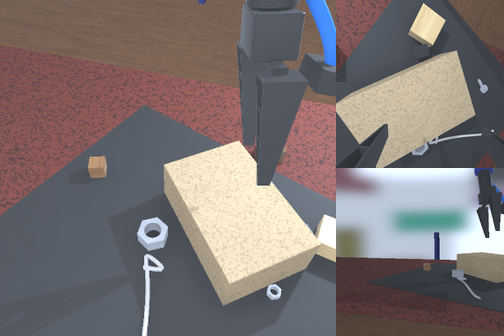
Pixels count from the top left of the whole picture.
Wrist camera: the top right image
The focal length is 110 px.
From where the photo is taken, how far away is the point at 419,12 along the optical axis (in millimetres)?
179

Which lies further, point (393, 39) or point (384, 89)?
point (393, 39)

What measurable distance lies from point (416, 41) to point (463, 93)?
0.137m

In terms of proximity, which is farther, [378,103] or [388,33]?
[388,33]

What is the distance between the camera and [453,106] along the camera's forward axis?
0.600ft

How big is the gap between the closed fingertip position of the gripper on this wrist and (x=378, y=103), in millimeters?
92

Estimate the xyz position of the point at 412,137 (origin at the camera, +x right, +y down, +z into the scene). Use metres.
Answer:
(-0.013, 0.089, 0.175)

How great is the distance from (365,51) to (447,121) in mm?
196

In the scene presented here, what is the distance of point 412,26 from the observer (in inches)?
7.09

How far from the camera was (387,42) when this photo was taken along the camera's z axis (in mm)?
202

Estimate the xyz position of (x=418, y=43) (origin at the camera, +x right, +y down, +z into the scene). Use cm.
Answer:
(-0.3, -8.3, 21.6)

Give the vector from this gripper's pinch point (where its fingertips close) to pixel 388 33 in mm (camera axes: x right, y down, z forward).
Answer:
(-73, -140, 104)

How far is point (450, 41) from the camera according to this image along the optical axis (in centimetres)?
23.2

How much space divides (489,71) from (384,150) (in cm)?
29.3

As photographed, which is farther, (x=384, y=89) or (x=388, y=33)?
(x=388, y=33)

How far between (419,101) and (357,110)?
0.291 ft

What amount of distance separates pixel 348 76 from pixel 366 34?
0.084 m

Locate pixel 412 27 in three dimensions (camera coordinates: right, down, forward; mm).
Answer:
(-13, -96, 180)

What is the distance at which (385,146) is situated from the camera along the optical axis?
0.166 m

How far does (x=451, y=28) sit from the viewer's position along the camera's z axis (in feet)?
0.747

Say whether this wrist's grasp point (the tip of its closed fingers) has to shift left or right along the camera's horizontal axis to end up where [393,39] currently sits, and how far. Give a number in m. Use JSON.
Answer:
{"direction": "left", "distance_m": 0.063}

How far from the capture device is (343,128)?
21.1 centimetres

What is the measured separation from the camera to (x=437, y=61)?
16.1 centimetres

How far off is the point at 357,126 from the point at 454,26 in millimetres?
259
